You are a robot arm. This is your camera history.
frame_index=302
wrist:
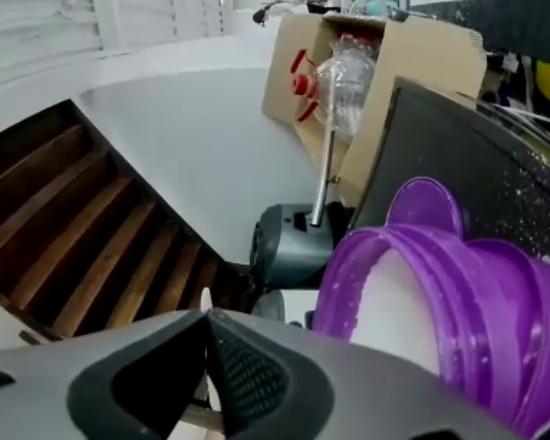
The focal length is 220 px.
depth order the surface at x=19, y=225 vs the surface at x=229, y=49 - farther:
surface at x=229, y=49
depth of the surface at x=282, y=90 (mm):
1097
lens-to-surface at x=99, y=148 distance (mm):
1212
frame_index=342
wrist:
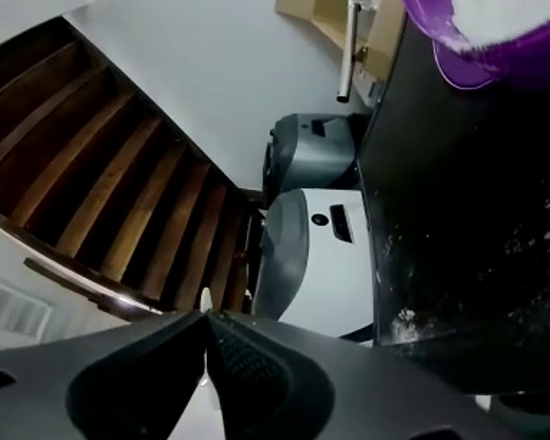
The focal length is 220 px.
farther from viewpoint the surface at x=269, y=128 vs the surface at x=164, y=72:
surface at x=269, y=128
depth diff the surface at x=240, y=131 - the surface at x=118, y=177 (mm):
560
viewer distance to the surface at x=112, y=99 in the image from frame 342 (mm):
1088
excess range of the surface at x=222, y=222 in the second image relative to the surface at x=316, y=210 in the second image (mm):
1115
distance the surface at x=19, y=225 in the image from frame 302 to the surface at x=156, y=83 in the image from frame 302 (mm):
1190
